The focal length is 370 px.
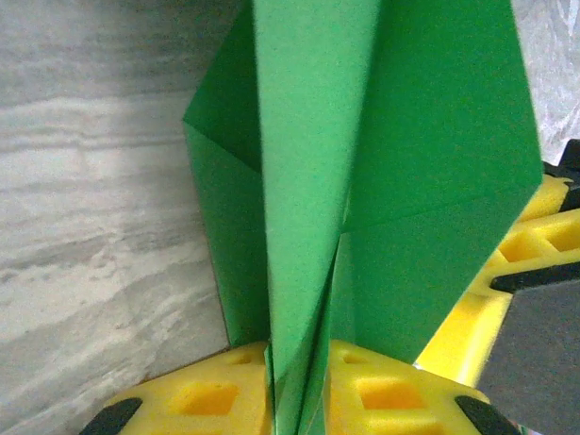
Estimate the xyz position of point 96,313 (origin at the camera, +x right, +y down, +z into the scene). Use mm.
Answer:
(-32, 16, 61)

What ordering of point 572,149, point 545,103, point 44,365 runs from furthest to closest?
point 545,103, point 572,149, point 44,365

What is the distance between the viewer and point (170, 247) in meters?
0.068

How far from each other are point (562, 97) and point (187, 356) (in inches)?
13.26

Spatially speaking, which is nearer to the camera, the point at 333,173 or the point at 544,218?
the point at 333,173

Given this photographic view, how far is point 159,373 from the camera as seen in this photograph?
0.243 feet

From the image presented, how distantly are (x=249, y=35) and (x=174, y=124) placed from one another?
20mm

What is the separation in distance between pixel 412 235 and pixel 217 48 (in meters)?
0.051

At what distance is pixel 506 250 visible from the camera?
0.093 m

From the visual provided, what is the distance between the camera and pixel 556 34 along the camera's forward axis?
223 mm

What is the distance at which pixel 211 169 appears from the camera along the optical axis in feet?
0.220

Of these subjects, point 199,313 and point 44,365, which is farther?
point 199,313

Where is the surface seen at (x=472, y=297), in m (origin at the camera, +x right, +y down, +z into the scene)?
(0.040, 0.017, 0.080)

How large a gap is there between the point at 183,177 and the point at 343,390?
47 mm

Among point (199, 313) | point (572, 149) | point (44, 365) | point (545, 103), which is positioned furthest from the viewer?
point (545, 103)

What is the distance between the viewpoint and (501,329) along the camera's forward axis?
0.080 metres

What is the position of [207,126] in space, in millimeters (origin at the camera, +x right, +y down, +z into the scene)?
(-14, -16, 65)

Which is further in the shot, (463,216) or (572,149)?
(572,149)

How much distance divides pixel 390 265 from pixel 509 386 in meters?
0.044

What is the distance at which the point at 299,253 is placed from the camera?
0.065 metres

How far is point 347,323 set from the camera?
8.6 centimetres

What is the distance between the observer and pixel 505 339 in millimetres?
81
